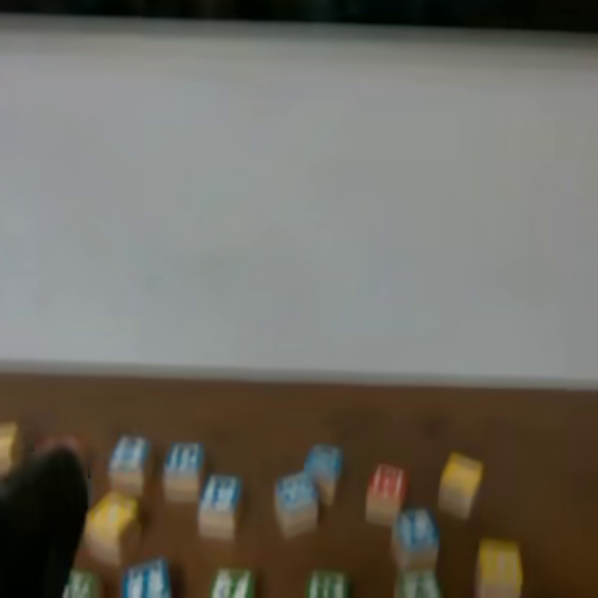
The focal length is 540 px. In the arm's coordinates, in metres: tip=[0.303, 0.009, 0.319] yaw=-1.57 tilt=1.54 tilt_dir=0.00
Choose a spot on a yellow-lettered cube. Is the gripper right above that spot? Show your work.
Yellow-lettered cube: at (462, 474)
Going straight down, the gripper lands: below the picture
Error right in the picture ~ 0.105 m
Error up in the picture ~ 0.299 m
Picture right, in the arm's axes = (cos(yaw), sin(yaw)) = (cos(-1.57), sin(-1.57)) = (0.001, -1.000)
Picture up, in the arm's axes = (-sin(yaw), cos(yaw)) = (1.000, 0.001)
Move = error right * picture right + error up * picture up = 0.105 * (0.001, -1.000) + 0.299 * (1.000, 0.001) = (0.299, -0.105) m
New position = tip + move = (0.303, 0.009) + (0.299, -0.105) = (0.602, -0.096) m
Length of the move = sqrt(0.299**2 + (-0.105)**2) = 0.317 m
Lined up (within 0.02 m)? 0.317 >= 0.02, so no
